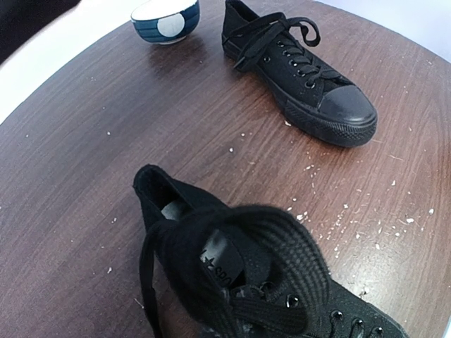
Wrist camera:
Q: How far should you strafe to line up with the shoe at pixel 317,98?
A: For the shoe at pixel 317,98: 3.0 in to the right.
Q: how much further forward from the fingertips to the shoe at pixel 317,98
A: 6.0 in forward.
